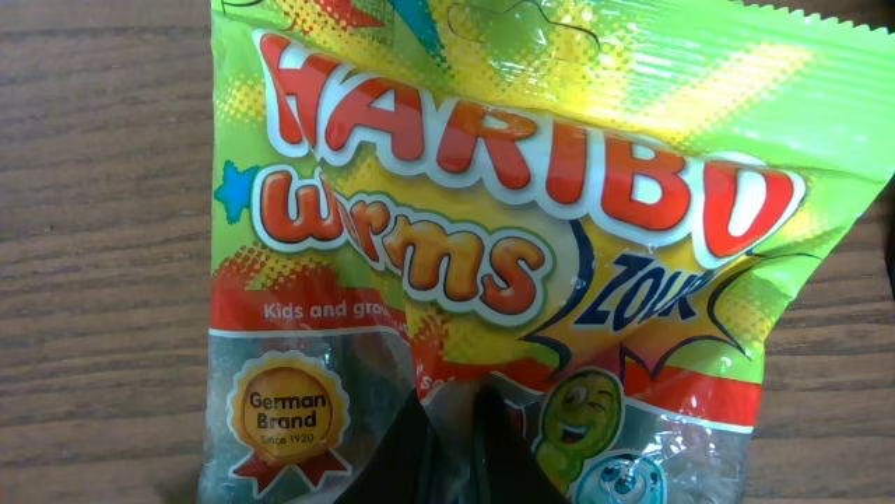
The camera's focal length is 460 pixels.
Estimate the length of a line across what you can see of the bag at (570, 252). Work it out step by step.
Actual size ~ 13.2 cm
Edges: (213, 252), (828, 252)
Apparent size = 828 - 213 = 615 px
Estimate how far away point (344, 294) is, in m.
0.095
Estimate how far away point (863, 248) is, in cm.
11.0
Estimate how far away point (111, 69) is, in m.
0.121
